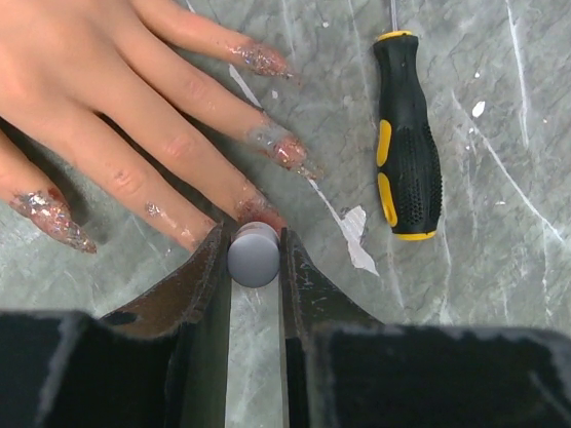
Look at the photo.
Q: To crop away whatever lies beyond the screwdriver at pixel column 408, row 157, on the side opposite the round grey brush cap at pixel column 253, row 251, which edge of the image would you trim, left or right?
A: right
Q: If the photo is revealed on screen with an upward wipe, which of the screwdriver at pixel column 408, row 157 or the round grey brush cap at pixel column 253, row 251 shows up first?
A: the round grey brush cap
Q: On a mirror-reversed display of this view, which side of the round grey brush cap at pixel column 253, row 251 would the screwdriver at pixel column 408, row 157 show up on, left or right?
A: left
